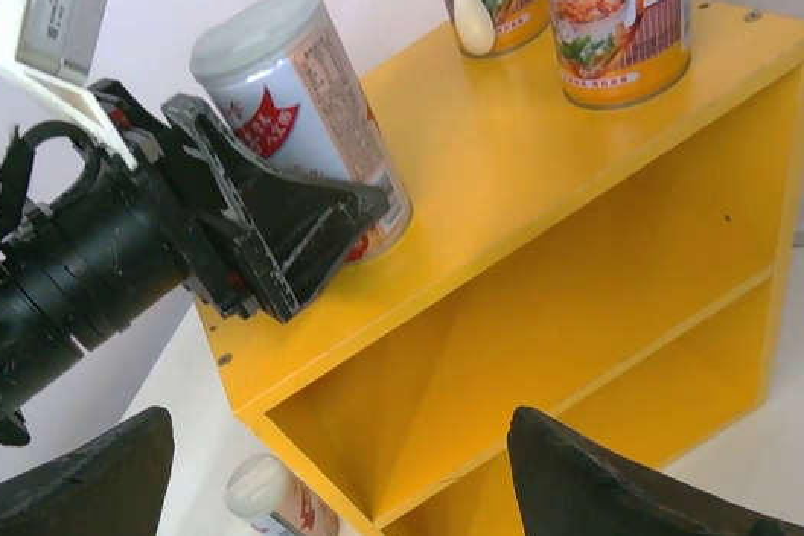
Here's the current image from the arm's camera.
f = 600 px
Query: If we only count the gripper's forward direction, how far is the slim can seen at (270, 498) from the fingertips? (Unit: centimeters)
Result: 15.4 centimetres from the fingertips.
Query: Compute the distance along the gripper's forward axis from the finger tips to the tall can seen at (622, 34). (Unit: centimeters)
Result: 21.3 centimetres ahead.
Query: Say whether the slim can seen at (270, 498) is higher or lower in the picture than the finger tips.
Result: In the picture, the slim can seen at (270, 498) appears lower than the finger tips.
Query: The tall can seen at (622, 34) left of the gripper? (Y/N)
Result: N
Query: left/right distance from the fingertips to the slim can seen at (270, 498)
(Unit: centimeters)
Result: Should be 6.8 centimetres to the left.
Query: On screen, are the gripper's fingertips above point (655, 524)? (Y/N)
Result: Y.
